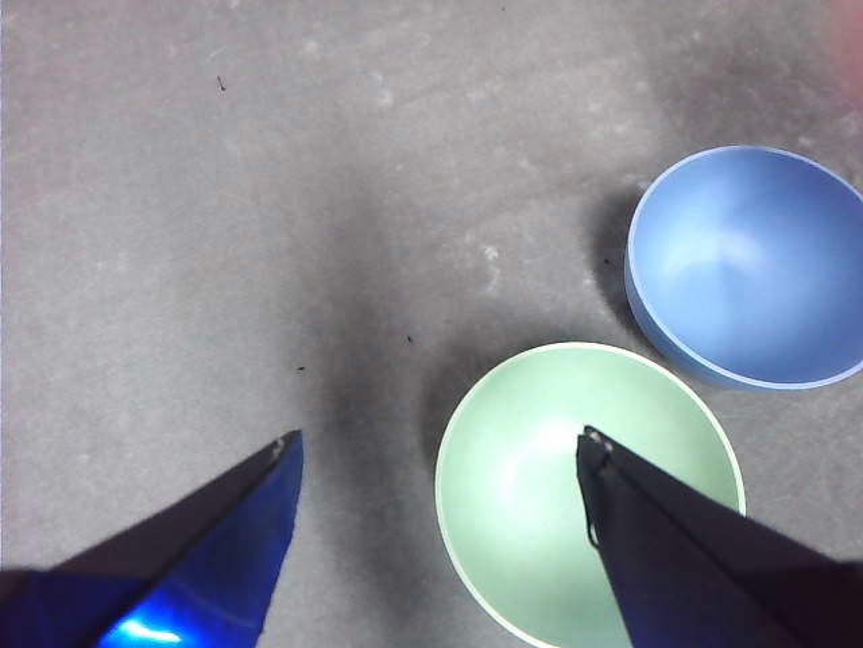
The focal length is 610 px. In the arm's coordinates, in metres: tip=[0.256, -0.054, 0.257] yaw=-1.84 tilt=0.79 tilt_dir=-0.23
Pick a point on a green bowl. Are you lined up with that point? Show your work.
Green bowl: pixel (507, 496)
Where the gripper would land, going straight down: (459, 536)
Gap right in the image ≈ 0.028 m
Gap up in the image ≈ 0.027 m
Image right, in the arm's axes = (cos(yaw), sin(yaw)) = (cos(-1.84), sin(-1.84)) = (-0.266, -0.964)
Image up, in the arm's axes = (-sin(yaw), cos(yaw)) = (0.964, -0.266)
Move = gap right × image right + gap up × image up = 0.028 × (-0.266, -0.964) + 0.027 × (0.964, -0.266) = (0.019, -0.034) m
Target = tip + move = (0.256, -0.054) + (0.019, -0.034) = (0.275, -0.088) m
Distance to move = √(0.019² + (-0.034)²) = 0.039 m
Lined up (within 0.02 m)? 0.039 ≥ 0.02, so no
